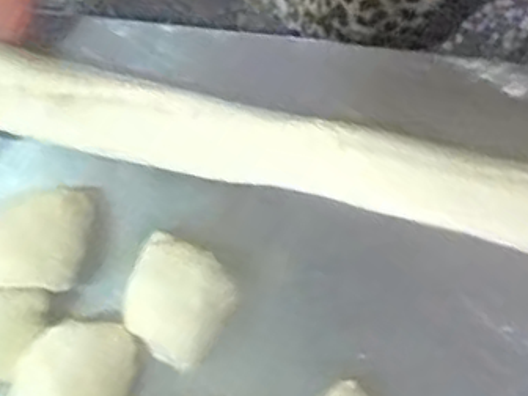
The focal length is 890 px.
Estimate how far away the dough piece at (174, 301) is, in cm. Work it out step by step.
Edges: (207, 250), (154, 357)
Actual span: about 5.7 cm
Span in pixels = sqrt((207 - 154)^2 + (357 - 250)^2) = 119 px
Distance = focal length * actual span / span in pixels = 890 * 5.7 / 119 = 42.6 cm
